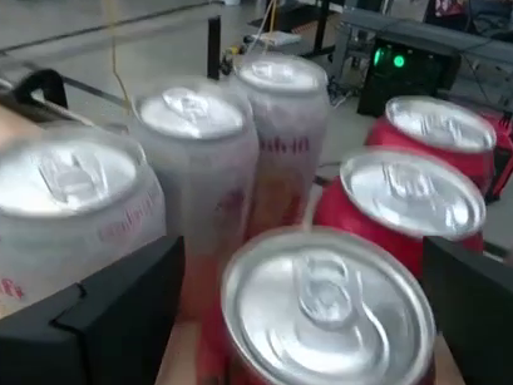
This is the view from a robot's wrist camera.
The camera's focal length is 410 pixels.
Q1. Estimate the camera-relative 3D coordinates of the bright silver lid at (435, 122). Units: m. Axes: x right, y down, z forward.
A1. (0.083, -0.029, 0.200)

